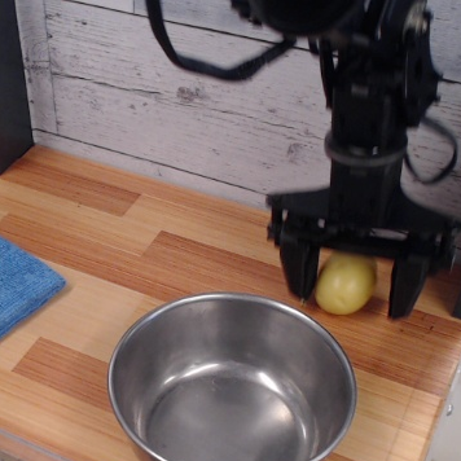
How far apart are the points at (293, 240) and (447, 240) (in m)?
0.081
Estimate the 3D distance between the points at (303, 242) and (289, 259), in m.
0.016
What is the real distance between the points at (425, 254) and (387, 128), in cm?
7.9
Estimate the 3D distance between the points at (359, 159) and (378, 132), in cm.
1.6
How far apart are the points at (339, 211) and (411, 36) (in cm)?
10.6
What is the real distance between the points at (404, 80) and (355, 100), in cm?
2.6
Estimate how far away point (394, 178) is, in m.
0.416
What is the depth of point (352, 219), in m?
0.418
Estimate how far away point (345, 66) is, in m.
0.389
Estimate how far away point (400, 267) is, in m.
0.423
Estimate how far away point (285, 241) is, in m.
0.445
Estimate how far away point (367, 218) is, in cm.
41.4
